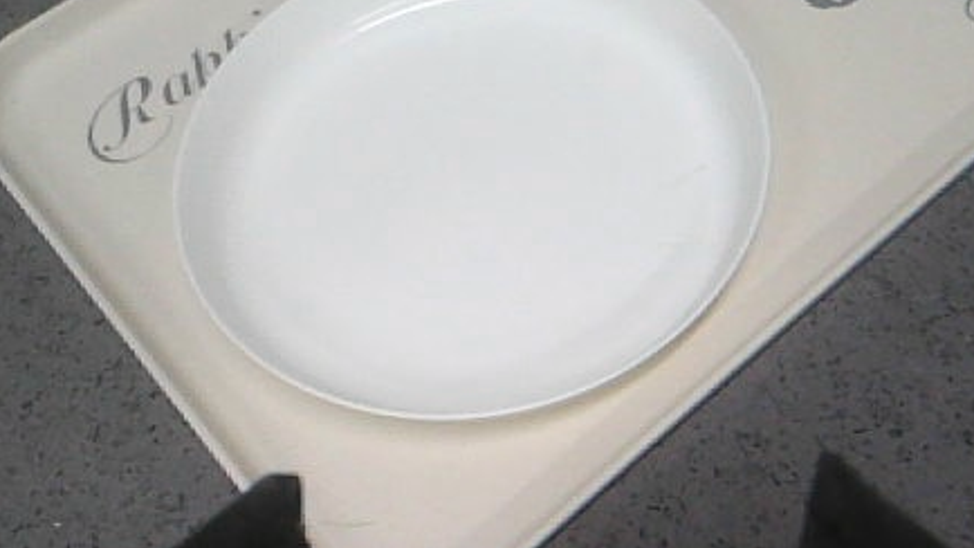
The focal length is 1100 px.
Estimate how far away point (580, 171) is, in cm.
35.3
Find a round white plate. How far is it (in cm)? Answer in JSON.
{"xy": [470, 183], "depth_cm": 35.4}
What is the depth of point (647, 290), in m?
0.329
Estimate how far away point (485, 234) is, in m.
0.344
